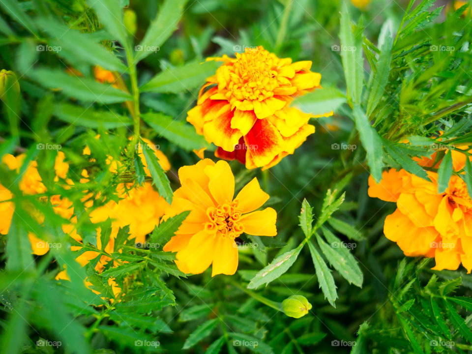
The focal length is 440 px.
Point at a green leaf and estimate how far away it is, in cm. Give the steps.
Location: (78, 86)
Edge pixels: (29, 73), (131, 99)
Size in pixels = √((131 - 29)² + (99 - 73)²) = 105 px
Actual size ≈ 3.2 cm
Distance from the camera = focal length × actual size / size in pixels = 440 × 3.2 / 105 = 13.4 cm
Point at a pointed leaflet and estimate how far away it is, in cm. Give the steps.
Location: (180, 78)
Edge pixels: (140, 90), (220, 64)
Size in pixels = √((220 - 140)² + (90 - 64)²) = 84 px
Actual size ≈ 2.7 cm
Distance from the camera = focal length × actual size / size in pixels = 440 × 2.7 / 84 = 14.1 cm
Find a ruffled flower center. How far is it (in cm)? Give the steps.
Location: (252, 75)
Edge pixels: (229, 98), (272, 55)
Size in pixels = √((272 - 229)² + (98 - 55)²) = 61 px
Actual size ≈ 2.3 cm
Distance from the camera = focal length × actual size / size in pixels = 440 × 2.3 / 61 = 16.6 cm
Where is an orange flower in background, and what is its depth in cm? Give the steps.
Location: (254, 107)
Edge pixels: (209, 141), (310, 63)
Size in pixels = √((310 - 209)² + (141 - 63)²) = 128 px
Actual size ≈ 4.9 cm
Distance from the camera = focal length × actual size / size in pixels = 440 × 4.9 / 128 = 16.8 cm
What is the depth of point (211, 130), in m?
0.17
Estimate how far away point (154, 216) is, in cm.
19.3
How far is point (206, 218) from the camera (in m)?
0.17
